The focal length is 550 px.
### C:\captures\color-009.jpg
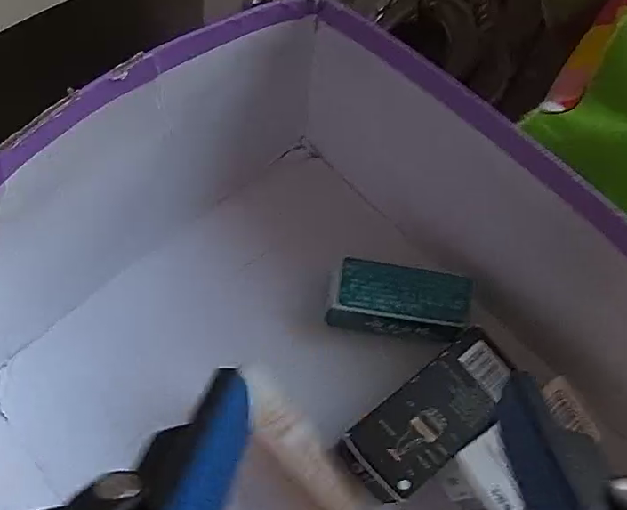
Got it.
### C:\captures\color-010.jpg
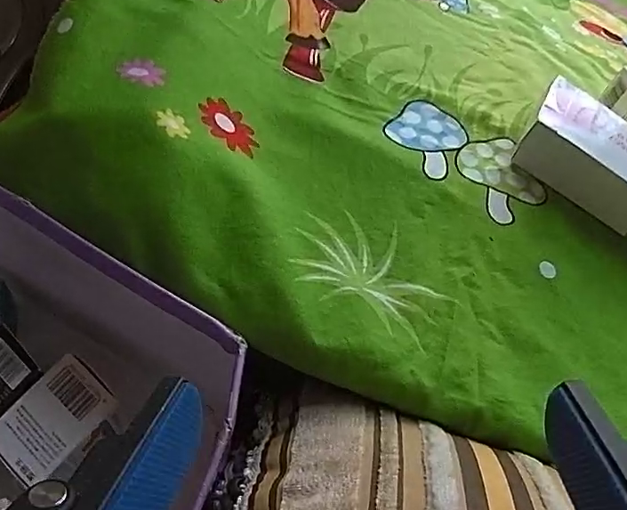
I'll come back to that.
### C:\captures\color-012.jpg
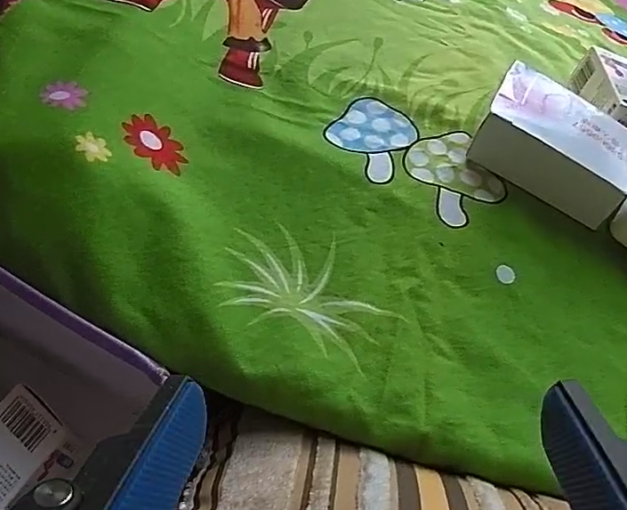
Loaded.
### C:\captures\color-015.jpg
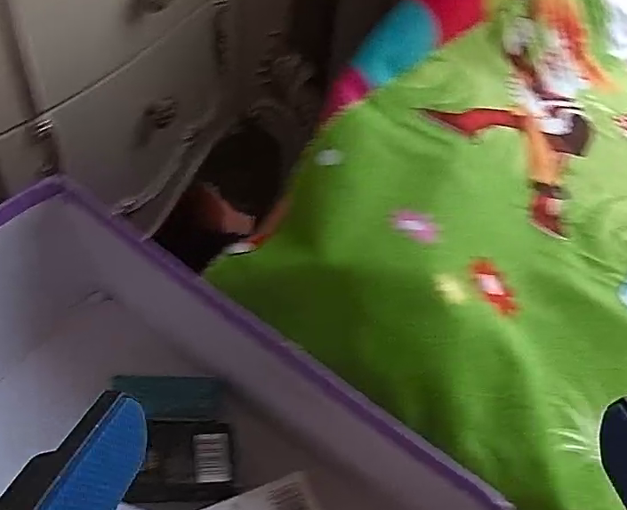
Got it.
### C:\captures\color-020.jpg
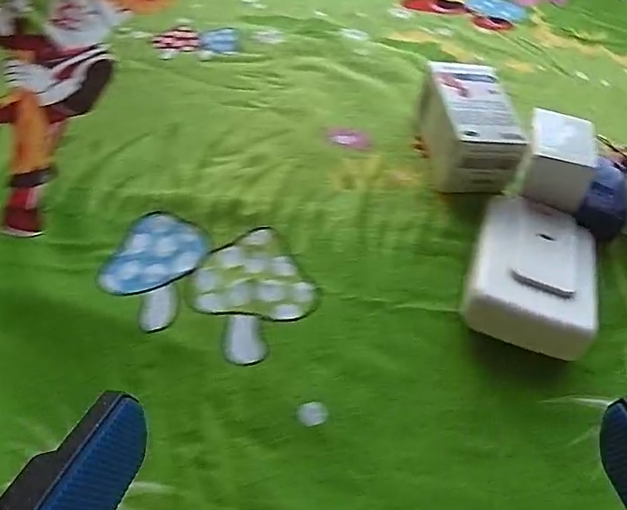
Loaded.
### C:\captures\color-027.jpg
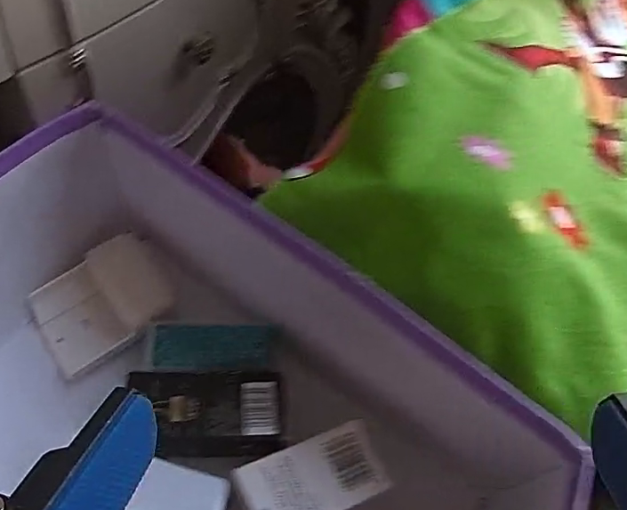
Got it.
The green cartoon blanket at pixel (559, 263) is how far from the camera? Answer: 21.9 centimetres.
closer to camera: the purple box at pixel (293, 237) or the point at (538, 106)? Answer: The purple box at pixel (293, 237).
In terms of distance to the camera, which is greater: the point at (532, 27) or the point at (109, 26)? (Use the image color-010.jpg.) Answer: The point at (532, 27).
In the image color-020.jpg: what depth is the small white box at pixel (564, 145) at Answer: 25.4 centimetres.
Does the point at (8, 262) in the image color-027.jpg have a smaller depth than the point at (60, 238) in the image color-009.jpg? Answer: No.
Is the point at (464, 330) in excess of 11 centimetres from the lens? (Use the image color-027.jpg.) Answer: Yes.
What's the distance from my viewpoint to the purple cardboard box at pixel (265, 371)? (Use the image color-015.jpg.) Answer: 26.6 centimetres.
